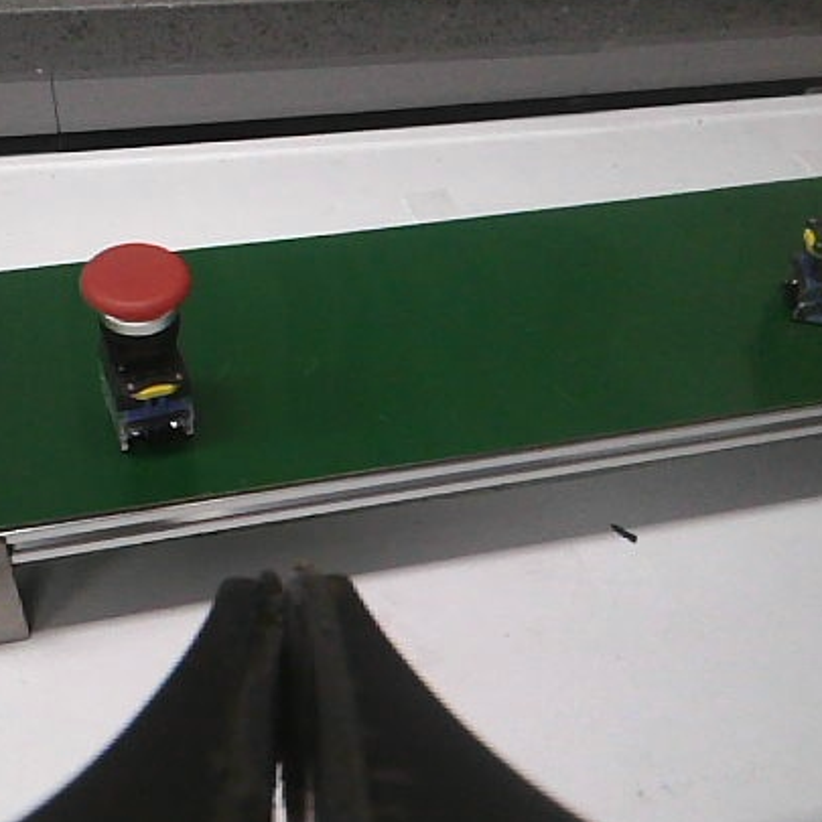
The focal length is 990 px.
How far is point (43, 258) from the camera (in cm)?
57.0
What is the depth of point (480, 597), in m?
0.427
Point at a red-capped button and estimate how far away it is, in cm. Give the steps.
Position in the image: (134, 281)
Endpoints: (80, 283), (189, 283)
Apparent size = 189 − 80 = 109 px
Actual size ≈ 3.8 cm
Depth = focal length × actual size / apparent size = 990 × 3.8 / 109 = 34.5 cm
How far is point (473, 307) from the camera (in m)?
0.453
